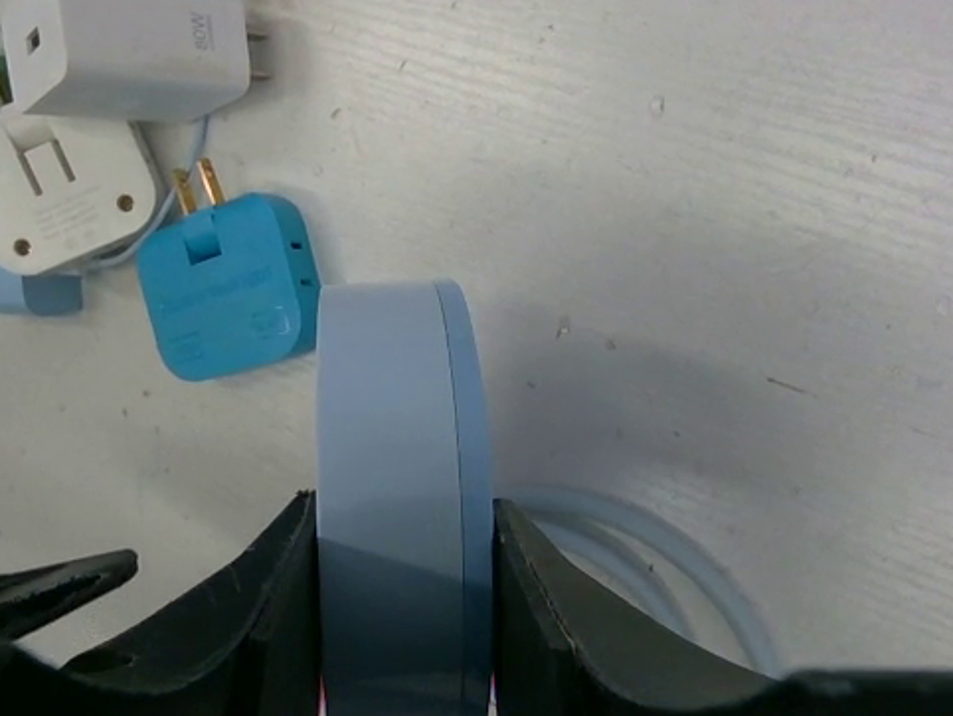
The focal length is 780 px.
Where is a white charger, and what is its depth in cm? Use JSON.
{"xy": [105, 44], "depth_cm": 20.8}
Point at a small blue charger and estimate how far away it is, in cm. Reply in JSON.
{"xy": [228, 273], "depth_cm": 26.0}
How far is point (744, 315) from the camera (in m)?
0.209
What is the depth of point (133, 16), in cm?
21.2
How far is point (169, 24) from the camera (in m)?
0.219
